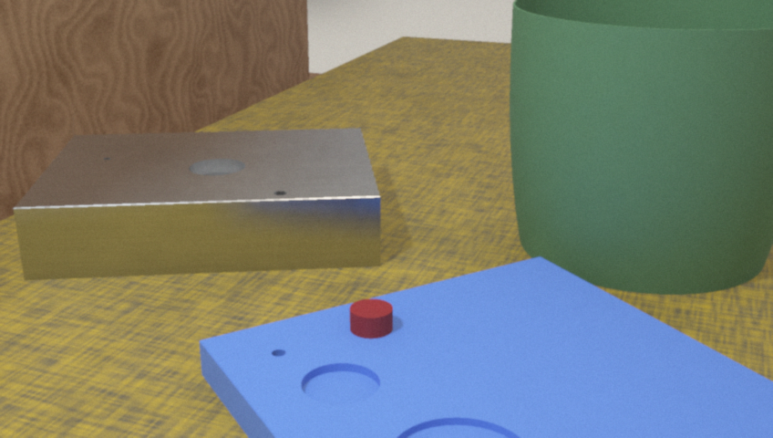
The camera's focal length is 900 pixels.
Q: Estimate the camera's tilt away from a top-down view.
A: 69 degrees.
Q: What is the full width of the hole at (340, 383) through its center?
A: 32 millimeters.
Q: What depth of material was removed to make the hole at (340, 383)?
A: 4 millimeters.
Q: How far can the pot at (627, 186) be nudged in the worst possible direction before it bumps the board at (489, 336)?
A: 18 millimeters.
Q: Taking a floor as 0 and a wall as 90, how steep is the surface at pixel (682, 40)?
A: 90 degrees.
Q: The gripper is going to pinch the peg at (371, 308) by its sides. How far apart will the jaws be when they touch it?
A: 19 millimeters.
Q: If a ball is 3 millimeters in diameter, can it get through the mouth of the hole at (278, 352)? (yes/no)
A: Yes.
